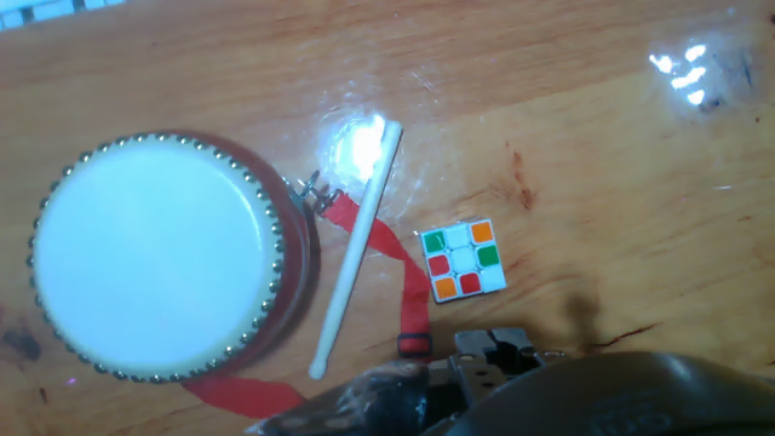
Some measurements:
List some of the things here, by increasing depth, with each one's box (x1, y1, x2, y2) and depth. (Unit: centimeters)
1. red and white drum: [28, 133, 310, 383], 35.2 cm
2. rubik's cube: [420, 219, 506, 303], 41.5 cm
3. white wooden drumstick: [309, 121, 402, 379], 46.5 cm

